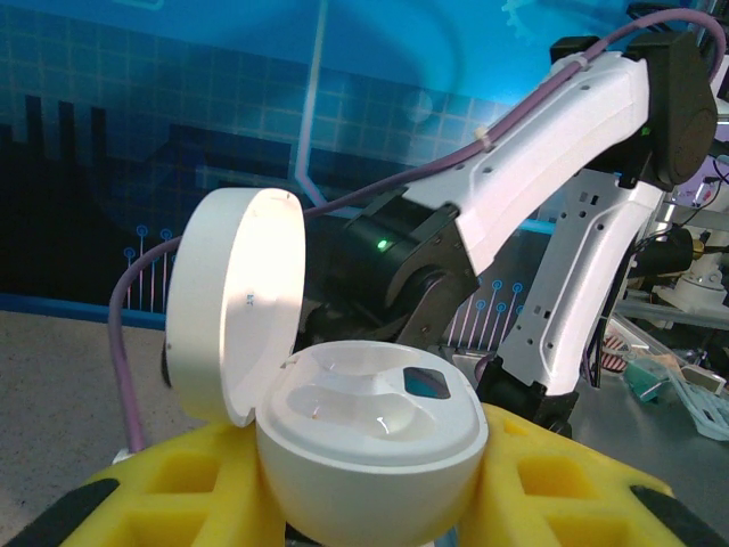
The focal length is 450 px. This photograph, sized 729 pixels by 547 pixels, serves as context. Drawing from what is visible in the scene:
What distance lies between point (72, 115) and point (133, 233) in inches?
7.10

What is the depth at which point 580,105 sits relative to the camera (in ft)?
0.92

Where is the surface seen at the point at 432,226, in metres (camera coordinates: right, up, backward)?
(0.038, 0.026, -0.246)

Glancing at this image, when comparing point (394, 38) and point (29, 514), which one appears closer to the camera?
point (29, 514)

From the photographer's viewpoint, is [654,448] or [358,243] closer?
[358,243]

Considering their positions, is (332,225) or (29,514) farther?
(332,225)

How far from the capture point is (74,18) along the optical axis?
578 mm

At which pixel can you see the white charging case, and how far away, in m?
(370,456), 0.065 m

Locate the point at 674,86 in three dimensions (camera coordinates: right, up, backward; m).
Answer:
(0.206, 0.124, -0.291)

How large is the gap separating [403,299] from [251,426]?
0.531 ft

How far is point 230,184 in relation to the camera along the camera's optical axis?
662mm

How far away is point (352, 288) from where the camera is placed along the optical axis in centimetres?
26.0

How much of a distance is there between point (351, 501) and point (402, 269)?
174 millimetres

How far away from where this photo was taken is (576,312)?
1.241ft

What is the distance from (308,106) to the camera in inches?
24.86

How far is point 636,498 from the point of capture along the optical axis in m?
0.06

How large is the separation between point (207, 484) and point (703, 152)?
16.50 inches

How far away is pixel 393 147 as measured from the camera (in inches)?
25.86
